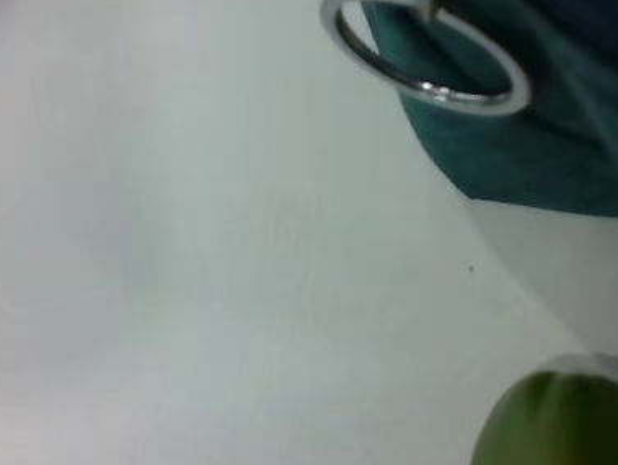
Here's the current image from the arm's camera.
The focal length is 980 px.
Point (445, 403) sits 8.1 inches from the camera.
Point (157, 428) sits 9.0 inches from the camera.
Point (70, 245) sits 9.6 inches from the camera.
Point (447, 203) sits 8.3 inches from the camera.
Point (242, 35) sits 9.3 inches from the camera.
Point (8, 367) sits 9.7 inches from the camera.
